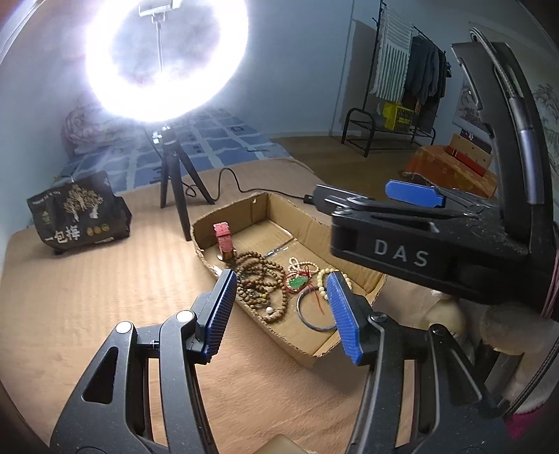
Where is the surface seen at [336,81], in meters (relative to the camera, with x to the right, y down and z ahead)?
(0.553, -1.358, 1.731)

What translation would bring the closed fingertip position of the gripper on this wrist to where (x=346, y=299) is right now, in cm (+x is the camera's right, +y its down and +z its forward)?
(3.1, 0.2, -3.8)

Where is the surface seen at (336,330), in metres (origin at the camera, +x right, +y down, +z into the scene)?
(0.076, 0.149, 0.257)

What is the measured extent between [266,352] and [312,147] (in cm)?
174.8

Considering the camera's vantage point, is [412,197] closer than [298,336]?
Yes

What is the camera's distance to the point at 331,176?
1378 millimetres

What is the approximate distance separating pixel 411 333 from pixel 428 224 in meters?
0.046

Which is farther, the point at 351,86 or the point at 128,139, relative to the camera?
the point at 351,86

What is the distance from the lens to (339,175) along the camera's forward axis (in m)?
1.407

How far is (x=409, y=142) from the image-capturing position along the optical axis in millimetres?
2518

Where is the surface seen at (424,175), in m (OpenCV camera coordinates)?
(1.088, -0.342, 1.338)

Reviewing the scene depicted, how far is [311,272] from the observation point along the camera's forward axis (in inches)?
13.07

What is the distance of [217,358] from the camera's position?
218 mm

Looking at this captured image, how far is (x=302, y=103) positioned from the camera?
1756 mm

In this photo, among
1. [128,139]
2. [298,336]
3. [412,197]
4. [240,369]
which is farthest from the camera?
[128,139]

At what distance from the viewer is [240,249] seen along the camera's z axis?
1.172ft

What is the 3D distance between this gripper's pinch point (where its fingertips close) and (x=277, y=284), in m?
0.185

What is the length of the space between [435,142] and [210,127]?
9.790 ft

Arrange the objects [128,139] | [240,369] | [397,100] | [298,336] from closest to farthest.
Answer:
[240,369], [298,336], [128,139], [397,100]

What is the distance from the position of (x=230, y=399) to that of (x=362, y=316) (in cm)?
21.5

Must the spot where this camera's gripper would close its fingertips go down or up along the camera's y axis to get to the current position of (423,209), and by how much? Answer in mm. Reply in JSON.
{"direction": "up", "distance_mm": 39}

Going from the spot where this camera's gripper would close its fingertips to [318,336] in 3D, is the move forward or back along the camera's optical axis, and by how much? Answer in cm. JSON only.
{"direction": "forward", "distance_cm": 11.9}

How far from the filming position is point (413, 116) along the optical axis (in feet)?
6.080

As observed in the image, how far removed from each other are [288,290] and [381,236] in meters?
0.254

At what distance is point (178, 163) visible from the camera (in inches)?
13.25

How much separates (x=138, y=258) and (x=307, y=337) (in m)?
0.309
